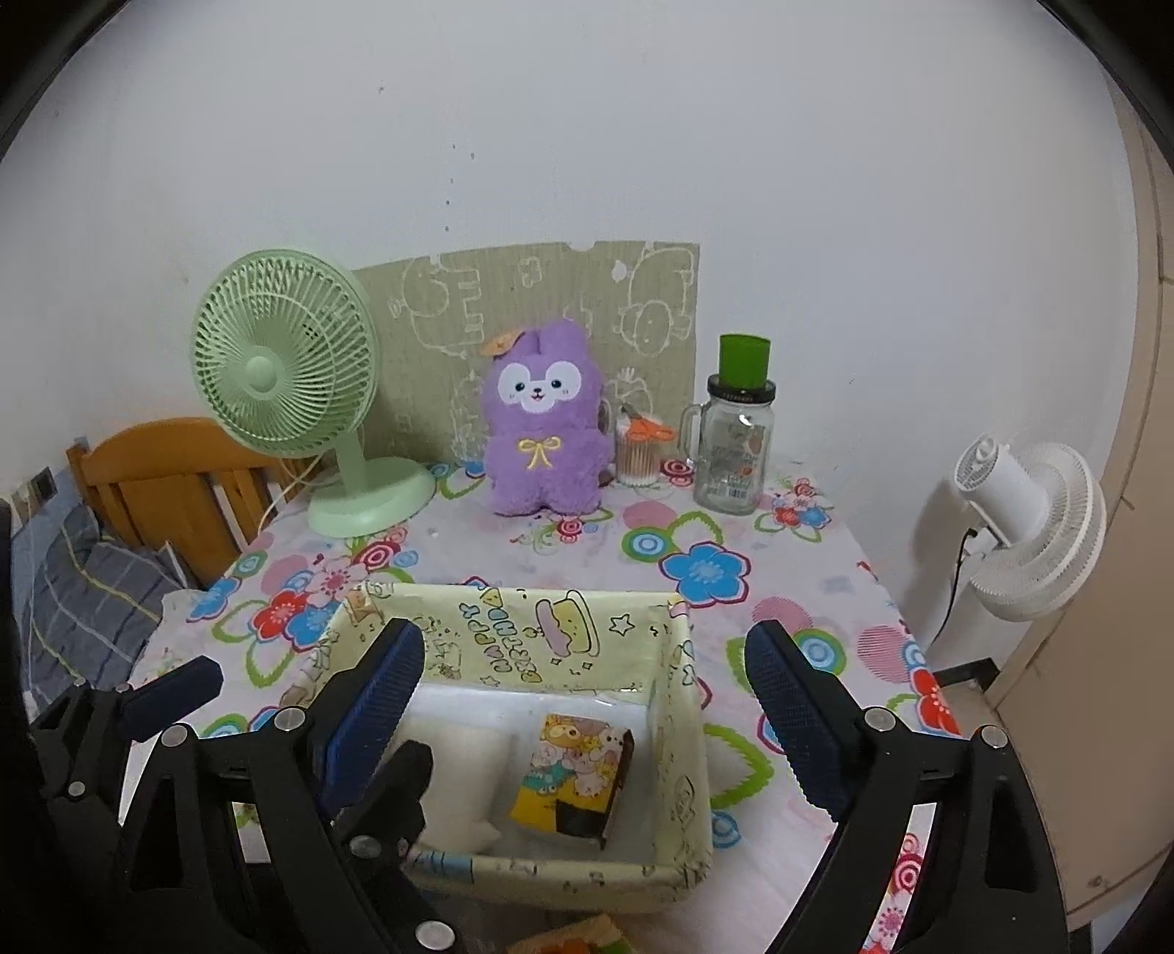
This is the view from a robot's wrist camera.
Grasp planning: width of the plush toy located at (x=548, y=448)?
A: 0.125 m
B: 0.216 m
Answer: A
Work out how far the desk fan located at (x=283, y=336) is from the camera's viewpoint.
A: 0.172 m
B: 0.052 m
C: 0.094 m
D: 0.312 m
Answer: D
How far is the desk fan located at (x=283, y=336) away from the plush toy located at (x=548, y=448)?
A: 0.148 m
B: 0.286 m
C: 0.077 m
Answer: B
